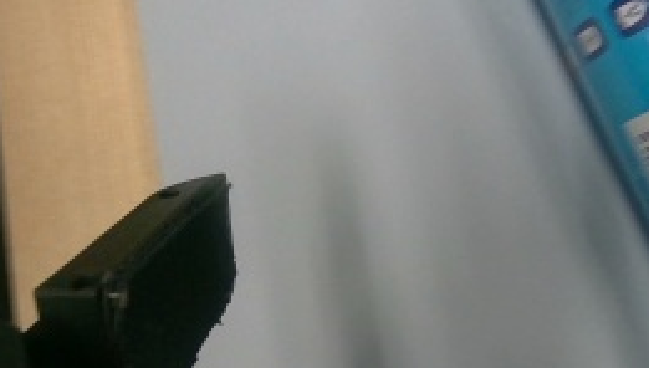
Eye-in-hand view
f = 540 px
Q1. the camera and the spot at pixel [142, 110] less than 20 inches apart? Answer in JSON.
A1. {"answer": true}

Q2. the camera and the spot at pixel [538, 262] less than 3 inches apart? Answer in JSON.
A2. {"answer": false}

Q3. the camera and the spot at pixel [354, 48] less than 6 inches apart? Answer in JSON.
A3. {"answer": false}

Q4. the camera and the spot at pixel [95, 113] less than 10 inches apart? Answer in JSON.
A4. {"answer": true}

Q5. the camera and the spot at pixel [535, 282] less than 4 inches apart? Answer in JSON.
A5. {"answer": false}

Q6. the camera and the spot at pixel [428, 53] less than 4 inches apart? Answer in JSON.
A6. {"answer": false}

